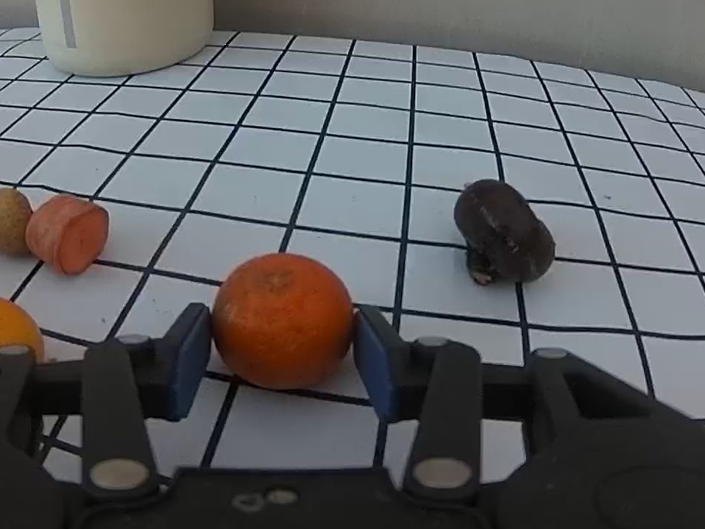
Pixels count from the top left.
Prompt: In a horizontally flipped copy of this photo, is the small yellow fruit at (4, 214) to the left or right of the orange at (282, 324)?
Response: right

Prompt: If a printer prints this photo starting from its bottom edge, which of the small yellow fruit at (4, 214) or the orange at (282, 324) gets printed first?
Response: the orange

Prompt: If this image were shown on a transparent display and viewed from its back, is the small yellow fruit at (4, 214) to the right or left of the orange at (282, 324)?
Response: right

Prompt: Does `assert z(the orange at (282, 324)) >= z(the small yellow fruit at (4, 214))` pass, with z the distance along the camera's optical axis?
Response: no

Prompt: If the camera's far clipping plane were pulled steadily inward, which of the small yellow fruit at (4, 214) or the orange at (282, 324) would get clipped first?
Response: the small yellow fruit

